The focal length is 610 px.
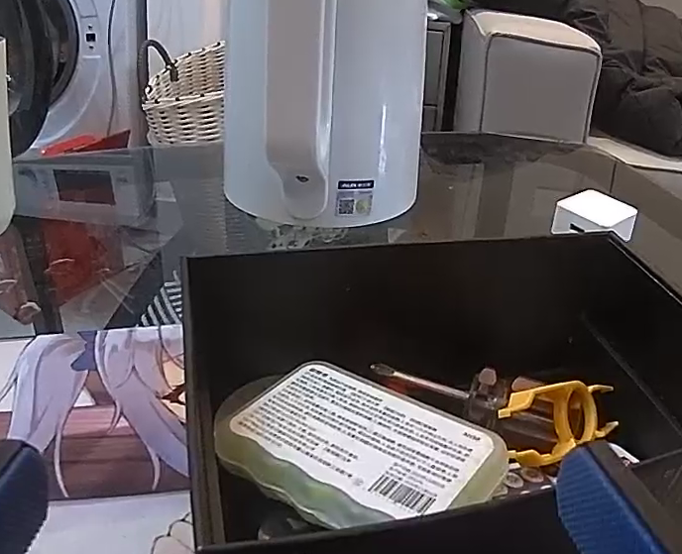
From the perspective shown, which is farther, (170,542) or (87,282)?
(87,282)

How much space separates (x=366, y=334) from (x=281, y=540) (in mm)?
128

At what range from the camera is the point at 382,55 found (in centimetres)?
36.2

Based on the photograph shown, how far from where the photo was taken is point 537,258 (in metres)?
0.233

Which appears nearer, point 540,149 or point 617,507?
point 617,507

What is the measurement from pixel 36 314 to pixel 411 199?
0.269 metres

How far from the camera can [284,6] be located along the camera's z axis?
0.933 ft

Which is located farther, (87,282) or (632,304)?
(87,282)

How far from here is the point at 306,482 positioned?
0.531ft

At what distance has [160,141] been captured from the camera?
94.2 centimetres

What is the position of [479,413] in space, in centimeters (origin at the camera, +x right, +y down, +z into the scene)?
(5.2, 5.1, 21.9)

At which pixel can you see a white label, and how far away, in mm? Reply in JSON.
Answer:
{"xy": [359, 446], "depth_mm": 171}

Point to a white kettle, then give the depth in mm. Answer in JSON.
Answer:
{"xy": [323, 56], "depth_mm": 302}

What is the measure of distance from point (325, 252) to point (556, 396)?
9.9cm

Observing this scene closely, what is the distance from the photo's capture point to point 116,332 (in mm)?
280

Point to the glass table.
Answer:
(507, 182)

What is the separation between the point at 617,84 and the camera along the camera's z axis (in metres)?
0.920

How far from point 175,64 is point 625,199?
83.4 centimetres

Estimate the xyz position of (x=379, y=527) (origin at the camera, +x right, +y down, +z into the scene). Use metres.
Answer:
(0.008, 0.049, 0.111)

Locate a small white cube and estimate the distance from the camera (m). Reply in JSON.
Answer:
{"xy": [594, 214], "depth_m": 0.395}

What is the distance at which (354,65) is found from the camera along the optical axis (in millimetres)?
357
